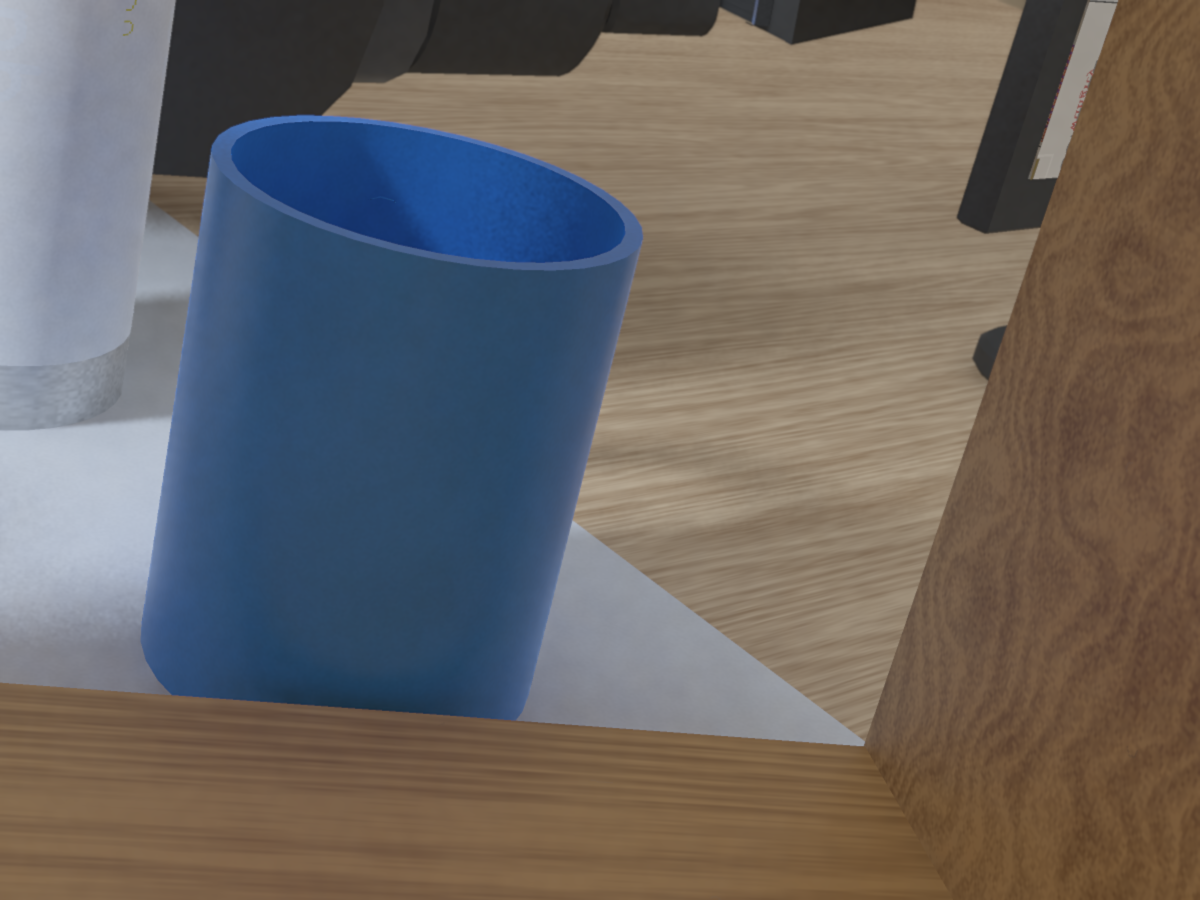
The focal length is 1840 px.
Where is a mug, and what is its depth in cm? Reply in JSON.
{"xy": [380, 417], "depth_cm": 28.1}
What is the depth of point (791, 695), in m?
0.362
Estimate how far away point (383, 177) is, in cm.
33.5
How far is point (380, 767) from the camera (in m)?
0.283
